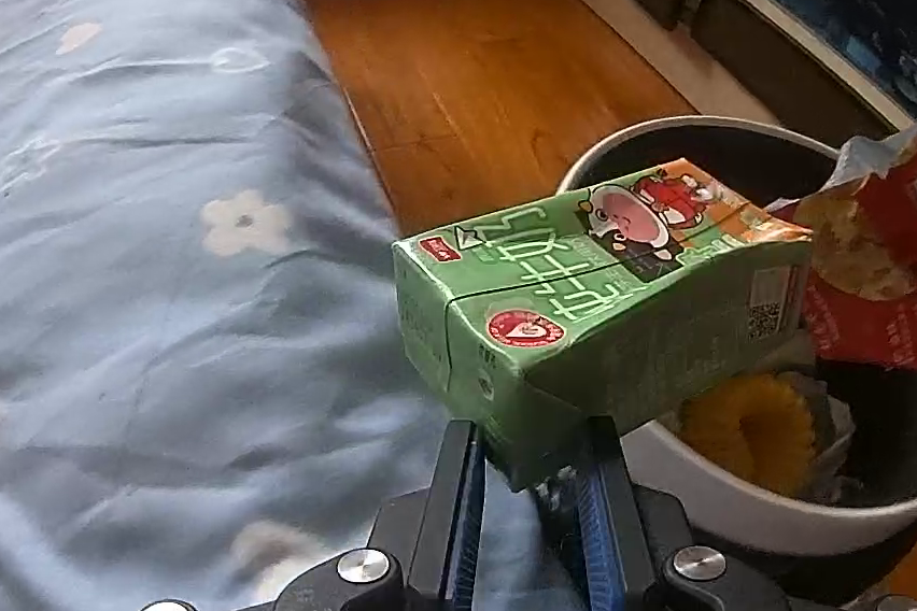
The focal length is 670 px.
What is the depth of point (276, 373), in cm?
22.1
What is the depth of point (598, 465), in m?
0.102
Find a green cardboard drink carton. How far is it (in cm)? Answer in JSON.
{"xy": [597, 311], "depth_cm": 11.6}
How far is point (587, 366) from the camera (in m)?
0.113
